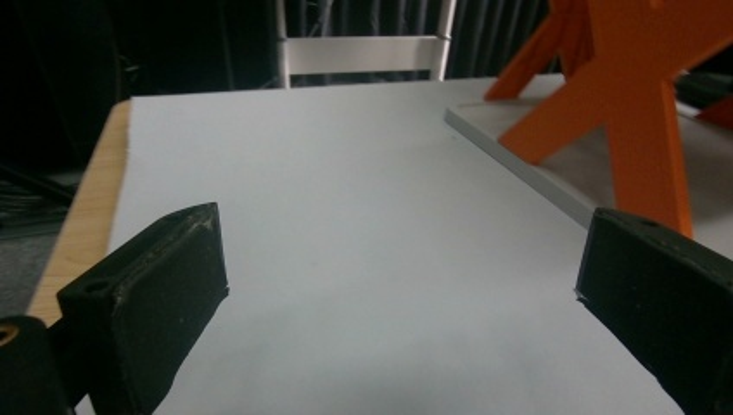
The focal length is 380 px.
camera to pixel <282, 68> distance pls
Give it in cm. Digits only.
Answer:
153.4
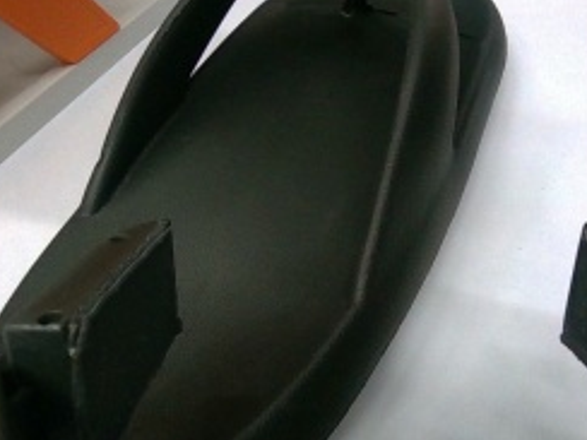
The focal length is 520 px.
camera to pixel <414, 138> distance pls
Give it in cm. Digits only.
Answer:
14.0
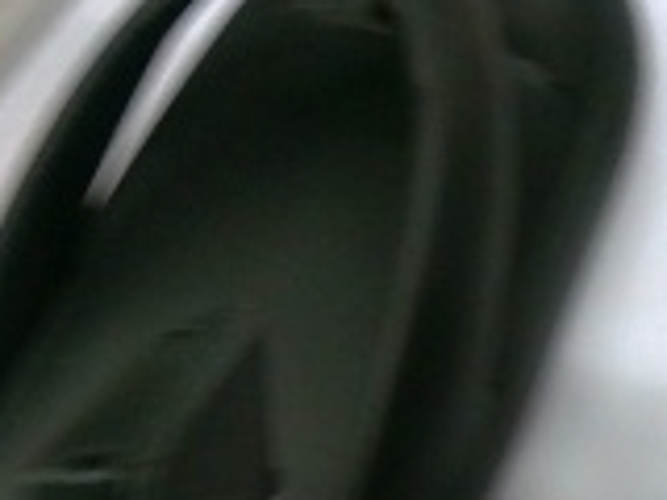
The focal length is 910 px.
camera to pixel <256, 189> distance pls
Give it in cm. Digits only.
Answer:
21.6
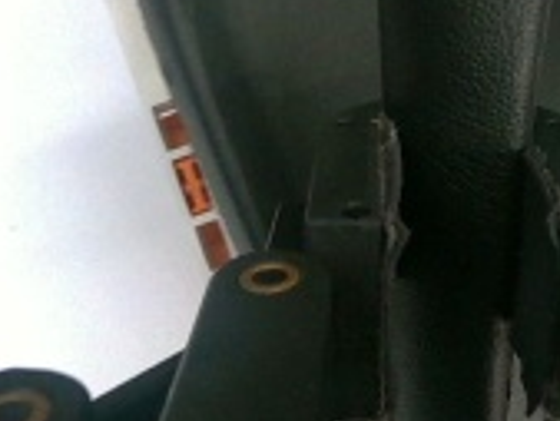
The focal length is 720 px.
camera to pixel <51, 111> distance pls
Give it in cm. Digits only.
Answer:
32.8
